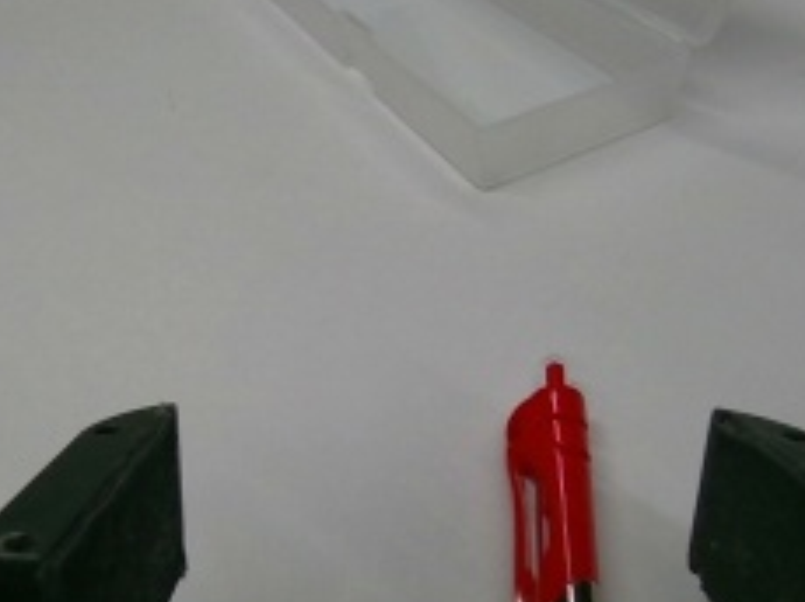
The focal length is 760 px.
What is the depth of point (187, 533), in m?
0.155
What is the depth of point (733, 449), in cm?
9.0
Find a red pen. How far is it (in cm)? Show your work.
Location: (558, 572)
Endpoints: (517, 594), (597, 588)
Apparent size = √((597 − 517)² + (594 − 588)²) = 80 px
Actual size ≈ 1.4 cm
Depth = focal length × actual size ÷ apparent size = 760 × 1.4 ÷ 80 = 13.3 cm
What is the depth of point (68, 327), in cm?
20.1
